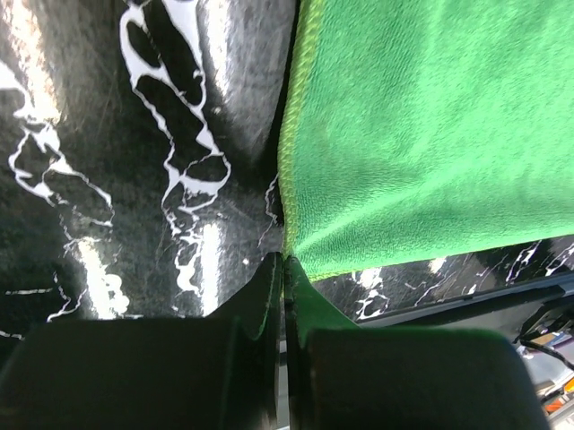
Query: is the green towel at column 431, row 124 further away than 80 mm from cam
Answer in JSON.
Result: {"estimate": true}
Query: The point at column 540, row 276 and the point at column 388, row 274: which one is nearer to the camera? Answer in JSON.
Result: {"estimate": "point at column 388, row 274"}
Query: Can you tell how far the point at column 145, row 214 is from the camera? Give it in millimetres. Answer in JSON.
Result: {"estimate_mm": 145}
